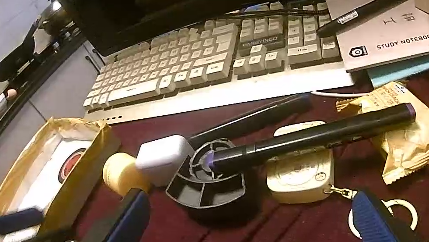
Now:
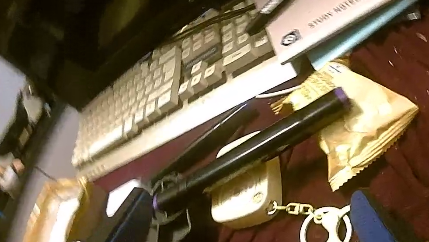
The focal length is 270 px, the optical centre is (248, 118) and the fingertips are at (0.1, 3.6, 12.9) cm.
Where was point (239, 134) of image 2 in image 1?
[293, 119]
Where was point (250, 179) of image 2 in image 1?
[313, 159]
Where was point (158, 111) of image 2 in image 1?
[205, 78]
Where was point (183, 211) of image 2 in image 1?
[238, 174]
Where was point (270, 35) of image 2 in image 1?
[339, 43]
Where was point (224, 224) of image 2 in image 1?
[275, 196]
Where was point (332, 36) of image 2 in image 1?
[394, 61]
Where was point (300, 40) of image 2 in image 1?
[366, 56]
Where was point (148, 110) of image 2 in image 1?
[193, 73]
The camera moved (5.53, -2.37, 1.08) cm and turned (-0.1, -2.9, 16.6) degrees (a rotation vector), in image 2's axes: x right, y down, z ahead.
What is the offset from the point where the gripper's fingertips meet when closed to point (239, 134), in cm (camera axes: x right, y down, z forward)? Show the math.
Same point in image 1: (293, 119)
Lens distortion: small
Corrected for the turn = (293, 119) rotated by (0.1, 2.9, -16.6) degrees = (305, 104)
Parallax in x = 305 − 239 = 66 px
Pixels from centre = 305 − 248 = 57 px
Depth = (focal length × move right − pixels from centre × move ahead) / parallax = (270 × 5.53 − 57 × 1.08) / 66 = (1493.1 − 61.56) / 66 = 1431.54 / 66 = 21.7 cm
Right of the camera = (x − centre x) × depth / focal length = (239 − 248) × 21.7 / 270 = -0.7 cm
Down from the camera = (y − centre y) × depth / focal length = (134 − 118) × 21.7 / 270 = 1.3 cm
Offset = (right, down, depth) − fingertips = (-0.7, 1.3, 21.7) − (0.1, 3.6, 12.9) = (-0.8, -2.3, 8.8) cm
Between the fingers? no
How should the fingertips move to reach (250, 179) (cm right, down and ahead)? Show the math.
Same point in image 1: (313, 159)
Lens distortion: small
Corrected for the turn = (313, 159) rotated by (0.1, 2.9, -16.6) degrees = (337, 137)
Parallax in x = 337 − 250 = 87 px
Pixels from centre = 337 − 248 = 89 px
Depth = (focal length × move right − pixels from centre × move ahead) / parallax = (270 × 5.53 − 89 × 1.08) / 87 = (1493.1 − 96.12) / 87 = 1396.98 / 87 = 16.1 cm
Right of the camera = (x − centre x) × depth / focal length = (250 − 248) × 16.1 / 270 = 0.1 cm
Down from the camera = (y − centre y) × depth / focal length = (179 − 118) × 16.1 / 270 = 3.6 cm
Offset = (right, down, depth) − fingertips = (0.1, 3.6, 16.1) − (0.1, 3.6, 12.9) = (0.0, 0.0, 3.2) cm
Between the fingers? no
